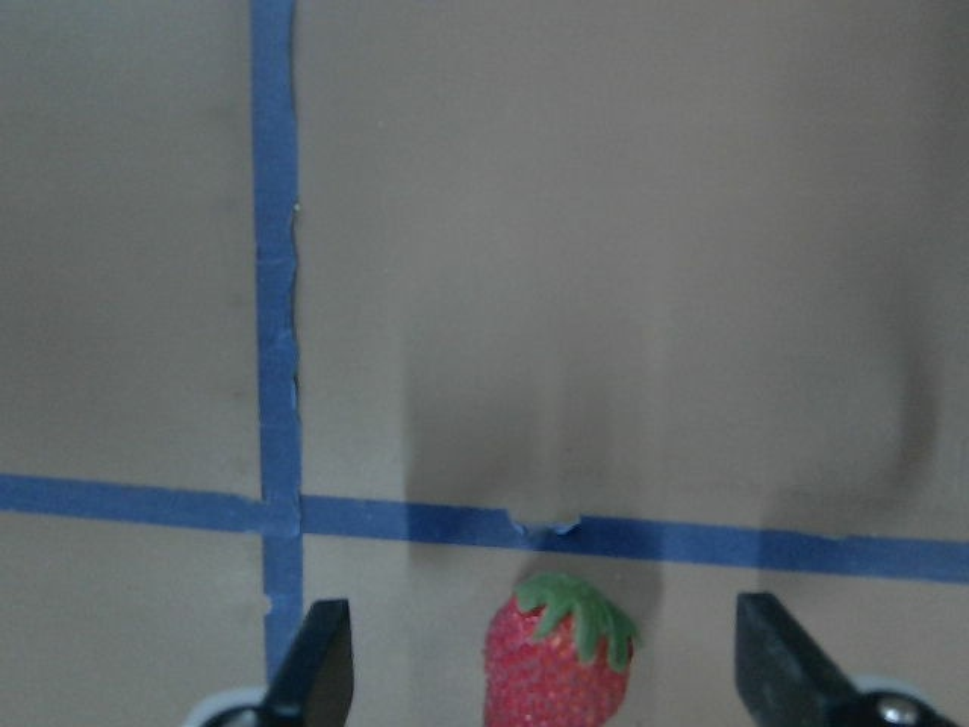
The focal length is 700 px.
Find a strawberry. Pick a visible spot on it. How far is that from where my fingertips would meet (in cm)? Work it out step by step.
Where the fingertips would meet: at (540, 619), depth ~ 16.0 cm
Strawberry: at (560, 642), depth ~ 14.0 cm
Ahead = object depth - fingertip depth = 14.0 - 16.0 = -2.0 cm
Right of the fingertips ~ 0.3 cm
Down from the fingertips ~ -0.3 cm
Total distance = sqrt(ahead**2 + right**2 + down**2) = sqrt((-2.0)**2 + 0.3**2 + (-0.3)**2) = 2.0 cm
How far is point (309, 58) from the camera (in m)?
0.147
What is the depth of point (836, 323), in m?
0.147
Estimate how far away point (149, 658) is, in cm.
18.0
